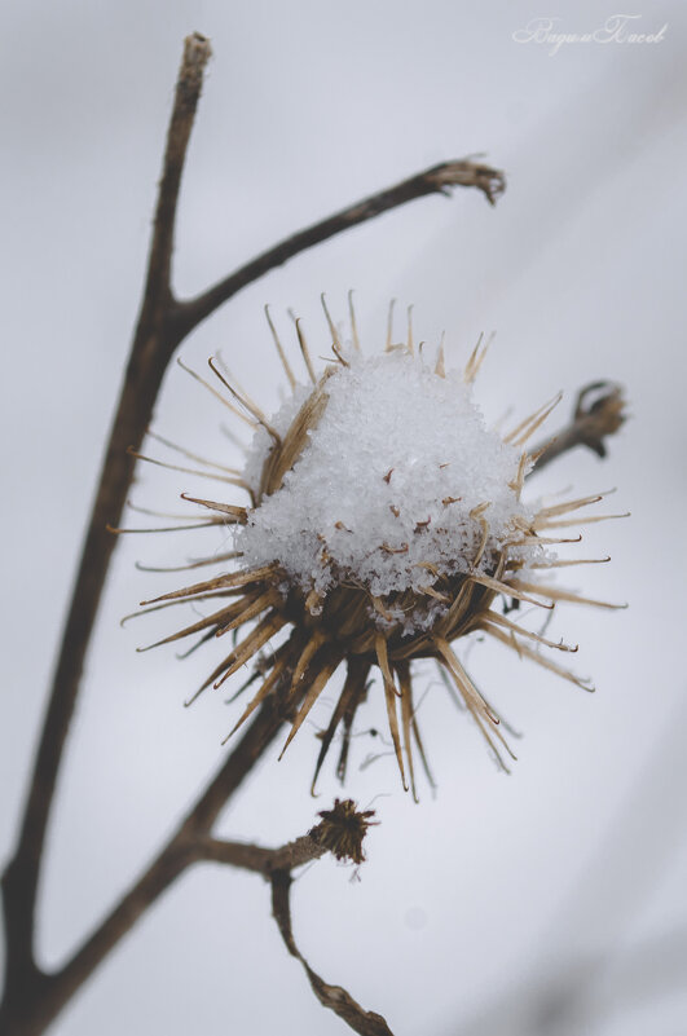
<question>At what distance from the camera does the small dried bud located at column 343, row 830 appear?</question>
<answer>Roughly 7.2 centimetres.</answer>
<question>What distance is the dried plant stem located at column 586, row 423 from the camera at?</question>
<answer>Roughly 9.9 centimetres.</answer>
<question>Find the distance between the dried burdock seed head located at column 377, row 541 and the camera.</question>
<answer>Roughly 7.6 centimetres.</answer>
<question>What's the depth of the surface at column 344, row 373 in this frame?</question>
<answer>Roughly 7.9 centimetres.</answer>
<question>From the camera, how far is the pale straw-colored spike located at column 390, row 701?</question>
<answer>Roughly 7.7 centimetres.</answer>
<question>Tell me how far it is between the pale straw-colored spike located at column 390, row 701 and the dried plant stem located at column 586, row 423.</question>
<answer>Roughly 3.1 centimetres.</answer>
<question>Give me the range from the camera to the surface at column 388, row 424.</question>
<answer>Roughly 7.7 centimetres.</answer>
